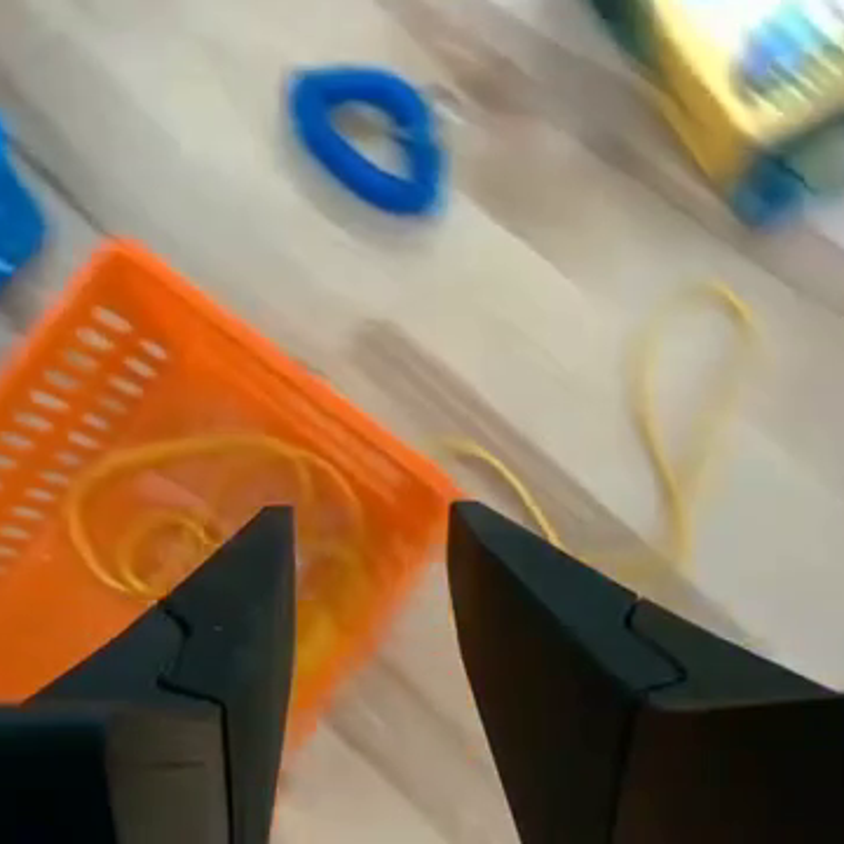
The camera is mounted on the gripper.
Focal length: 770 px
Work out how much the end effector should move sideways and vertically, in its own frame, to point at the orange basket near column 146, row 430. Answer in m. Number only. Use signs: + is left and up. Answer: [0.063, -0.032]
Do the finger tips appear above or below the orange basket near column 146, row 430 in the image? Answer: below
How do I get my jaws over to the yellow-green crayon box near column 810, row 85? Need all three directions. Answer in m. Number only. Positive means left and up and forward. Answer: [-0.122, 0.068, 0.123]
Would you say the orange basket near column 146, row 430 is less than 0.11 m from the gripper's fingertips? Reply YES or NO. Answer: NO
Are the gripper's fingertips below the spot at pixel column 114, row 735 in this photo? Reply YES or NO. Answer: NO
